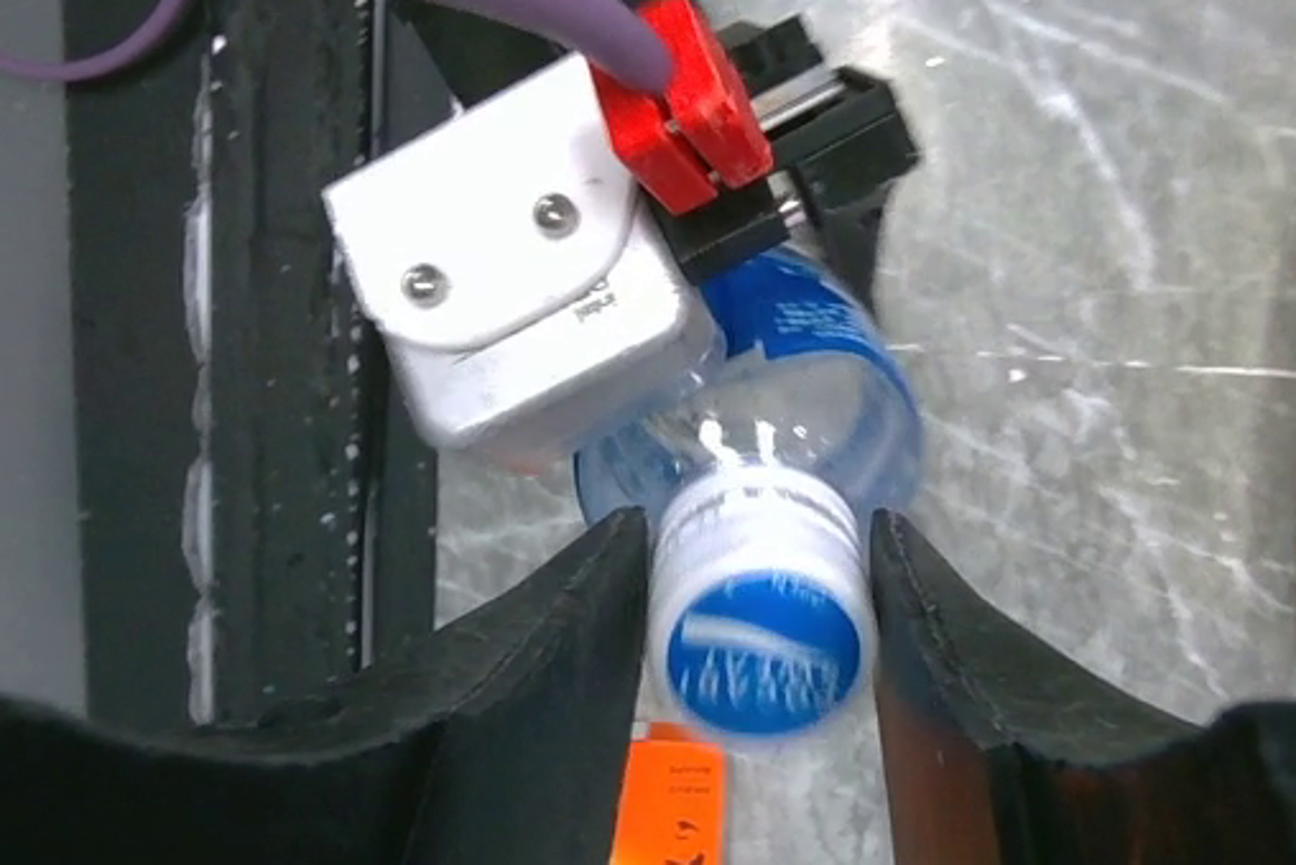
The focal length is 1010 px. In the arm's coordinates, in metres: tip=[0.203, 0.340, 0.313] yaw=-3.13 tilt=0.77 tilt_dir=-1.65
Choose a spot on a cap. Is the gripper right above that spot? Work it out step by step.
Cap: at (761, 626)
Going straight down, the gripper lands at: (756, 534)
Gap right in the picture ≈ 0.000 m
Gap up in the picture ≈ -0.006 m
Picture right, in the arm's axes = (cos(yaw), sin(yaw)) = (cos(-3.13), sin(-3.13)) = (-1.000, -0.012)
Picture up, in the arm's axes = (-sin(yaw), cos(yaw)) = (0.012, -1.000)
Move = gap right * picture right + gap up * picture up = 0.000 * (-1.000, -0.012) + (-0.006) * (0.012, -1.000) = (0.000, 0.006) m
New position = tip + move = (0.203, 0.340) + (0.000, 0.006) = (0.203, 0.346) m
Distance to move = sqrt(0.000^2 + 0.006^2) = 0.006 m
Lined up (within 0.02 m)? 0.006 < 0.02, so yes
